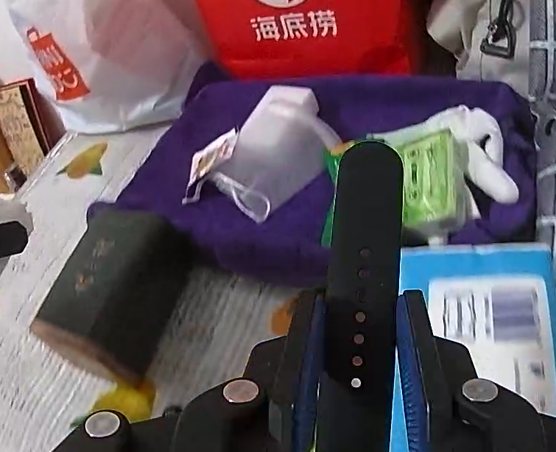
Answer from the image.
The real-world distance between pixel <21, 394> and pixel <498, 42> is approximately 529 mm.
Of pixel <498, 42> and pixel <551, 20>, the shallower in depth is pixel <551, 20>.
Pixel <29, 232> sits 234 mm from the camera.
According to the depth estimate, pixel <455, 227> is 285 mm from the camera.
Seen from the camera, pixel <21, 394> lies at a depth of 334 mm.
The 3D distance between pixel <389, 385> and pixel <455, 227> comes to 199 mm.
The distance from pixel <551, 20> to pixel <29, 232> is 377 mm.
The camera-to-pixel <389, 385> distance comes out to 111 mm.
